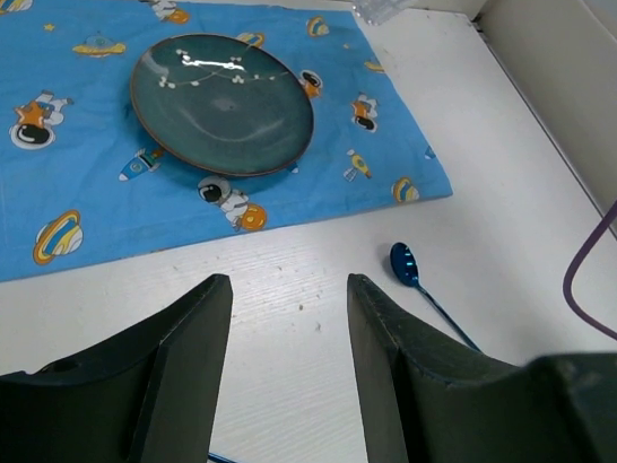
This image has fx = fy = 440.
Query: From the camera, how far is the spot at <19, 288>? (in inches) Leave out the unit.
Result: 14.3
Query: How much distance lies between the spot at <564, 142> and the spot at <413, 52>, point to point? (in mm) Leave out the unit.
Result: 332
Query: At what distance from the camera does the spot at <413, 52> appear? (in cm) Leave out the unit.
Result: 74.8
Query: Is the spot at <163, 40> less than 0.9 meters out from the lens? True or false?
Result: true
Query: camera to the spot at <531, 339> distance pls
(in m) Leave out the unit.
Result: 0.544
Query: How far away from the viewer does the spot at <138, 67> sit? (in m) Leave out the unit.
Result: 0.491
